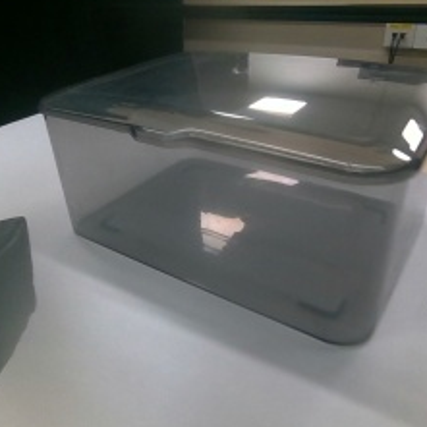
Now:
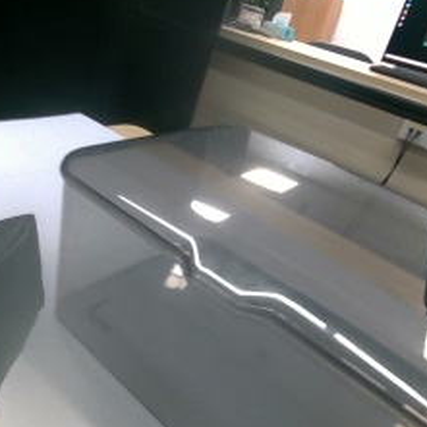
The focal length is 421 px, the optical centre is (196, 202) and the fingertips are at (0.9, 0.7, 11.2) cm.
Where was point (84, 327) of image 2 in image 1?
[99, 234]
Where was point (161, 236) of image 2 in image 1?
[114, 121]
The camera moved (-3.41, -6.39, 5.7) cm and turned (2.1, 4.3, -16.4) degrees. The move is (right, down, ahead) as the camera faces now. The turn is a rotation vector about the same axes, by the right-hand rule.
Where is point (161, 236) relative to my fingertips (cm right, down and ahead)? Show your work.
In image 1: (114, 121)
Lens distortion: small
With the camera's turn undone = (114, 121) rotated by (-2.1, -4.3, 16.4) degrees = (106, 111)
Parallax in y = 111 − 236 = -125 px
Pixels from centre = 111 − 202 = -91 px
Depth = (focal length × move down − pixels from centre × move ahead) / parallax = (421 × (-6.39) − (-91) × 5.7) / (-125) = (-2690.19 − (-518.7)) / (-125) = -2171.49 / (-125) = 17.4 cm
Right of the camera = (x − centre x) × depth / focal length = (161 − 196) × 17.4 / 421 = -1.4 cm
Down from the camera = (y − centre y) × depth / focal length = (236 − 202) × 17.4 / 421 = 1.4 cm
Offset = (right, down, depth) − fingertips = (-1.4, 1.4, 17.4) − (0.9, 0.7, 11.2) = (-2.3, 0.7, 6.2) cm
Between the fingers? no
